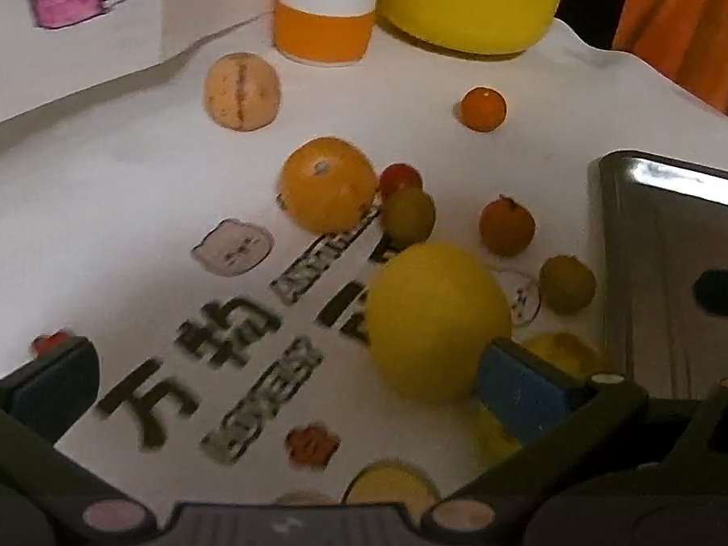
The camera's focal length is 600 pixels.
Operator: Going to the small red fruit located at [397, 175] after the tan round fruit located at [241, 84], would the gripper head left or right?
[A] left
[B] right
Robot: [B] right
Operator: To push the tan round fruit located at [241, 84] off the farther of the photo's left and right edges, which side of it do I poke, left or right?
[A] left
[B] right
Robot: [A] left
